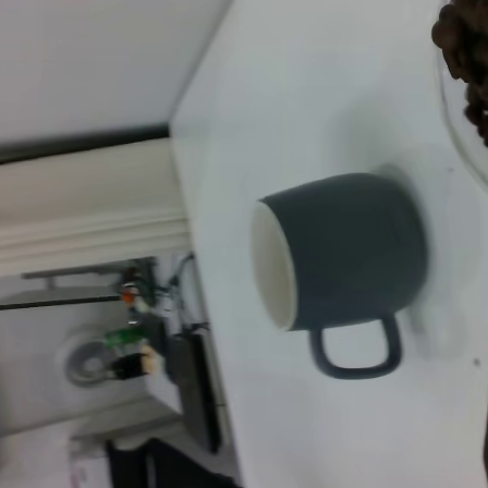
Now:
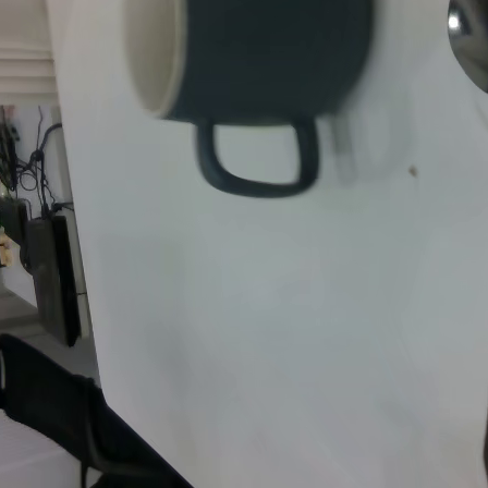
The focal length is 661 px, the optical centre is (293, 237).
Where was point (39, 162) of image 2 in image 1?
[176, 287]
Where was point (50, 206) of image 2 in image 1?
[188, 325]
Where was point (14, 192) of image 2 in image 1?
[155, 310]
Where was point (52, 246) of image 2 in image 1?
[192, 362]
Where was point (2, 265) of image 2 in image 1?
[146, 373]
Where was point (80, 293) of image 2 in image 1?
[218, 405]
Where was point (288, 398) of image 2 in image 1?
out of view
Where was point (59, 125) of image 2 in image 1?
[193, 260]
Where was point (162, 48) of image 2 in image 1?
[281, 277]
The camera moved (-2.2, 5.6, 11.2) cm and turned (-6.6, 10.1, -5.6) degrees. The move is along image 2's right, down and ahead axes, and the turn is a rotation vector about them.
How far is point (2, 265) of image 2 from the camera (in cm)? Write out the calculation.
Same point in image 1: (146, 373)
Lens distortion: small
With the camera's turn undone = (146, 373) rotated by (6.6, -10.1, 5.6) degrees = (11, 279)
Shift in y = 279 - 265 = 14 px
Pixels from centre = 279 - 237 = 42 px
Depth = (focal length * move down - pixels from centre * move ahead) / shift = (661 * 5.6 - 42 * 11.2) / 14 = (3701.6 - 470.4) / 14 = 3231.2 / 14 = 230.8 cm
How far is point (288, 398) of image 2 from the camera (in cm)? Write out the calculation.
Same point in image 1: out of view, so can't triangulate
Depth ~ 39.9 cm
